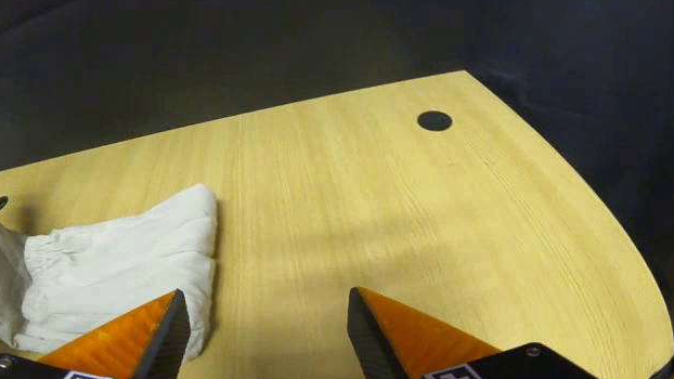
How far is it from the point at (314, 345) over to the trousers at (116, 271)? About 24.4 centimetres
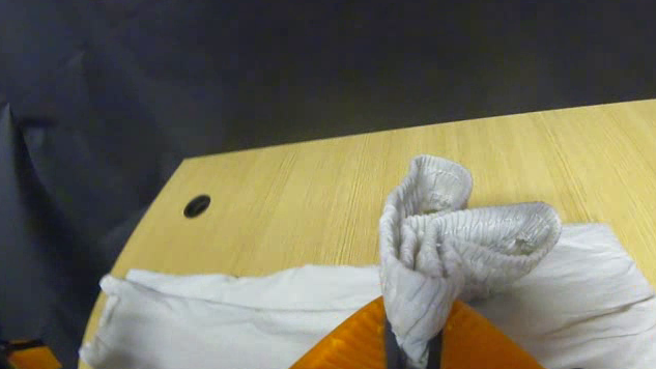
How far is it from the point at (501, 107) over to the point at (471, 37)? About 11.1 centimetres
